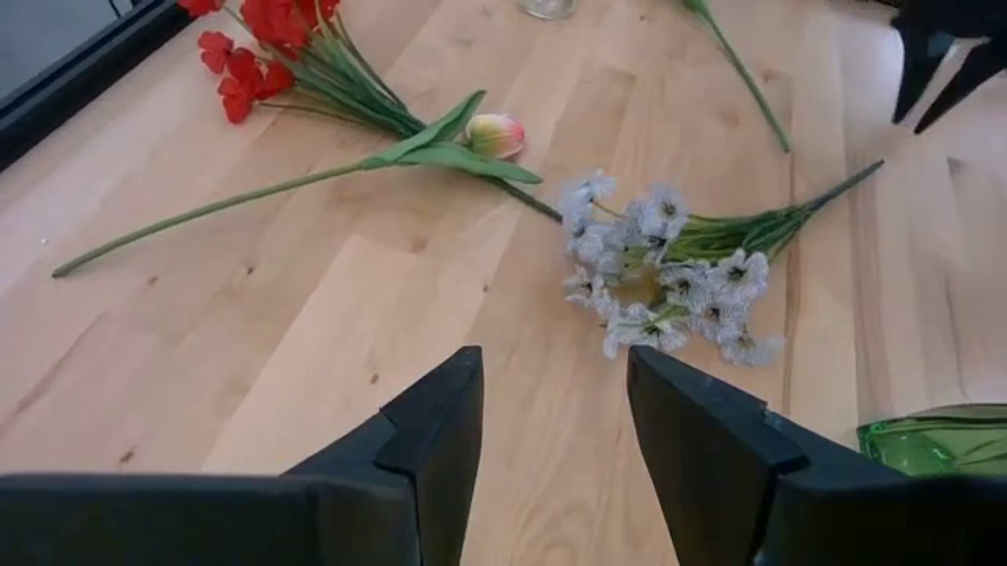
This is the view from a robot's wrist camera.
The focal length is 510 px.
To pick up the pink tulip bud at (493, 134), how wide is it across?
1.2 inches.
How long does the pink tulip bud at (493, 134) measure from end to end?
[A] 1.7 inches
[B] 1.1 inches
A
